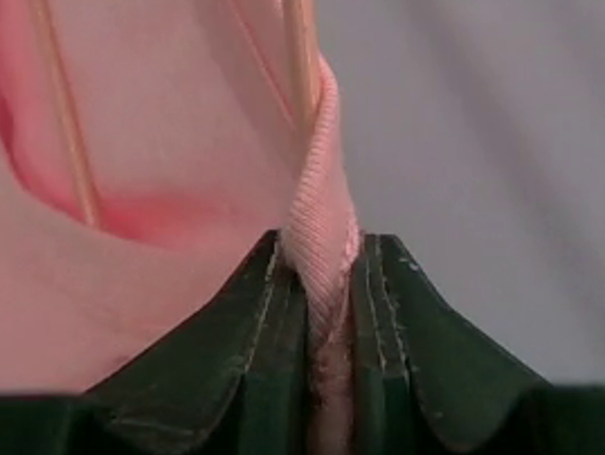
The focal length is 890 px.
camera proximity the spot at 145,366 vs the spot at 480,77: the spot at 145,366
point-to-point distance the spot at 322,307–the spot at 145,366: 1.3in
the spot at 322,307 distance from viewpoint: 4.7in
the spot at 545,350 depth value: 22.8in
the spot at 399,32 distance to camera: 22.4in
